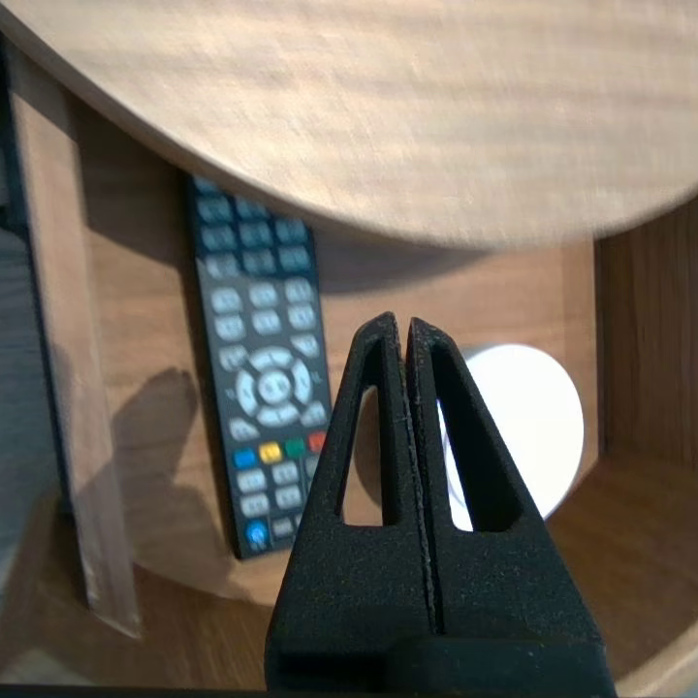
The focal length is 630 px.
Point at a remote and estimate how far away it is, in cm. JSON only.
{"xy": [253, 243], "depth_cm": 24.2}
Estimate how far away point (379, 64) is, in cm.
18.0
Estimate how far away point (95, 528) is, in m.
0.192
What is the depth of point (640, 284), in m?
0.309
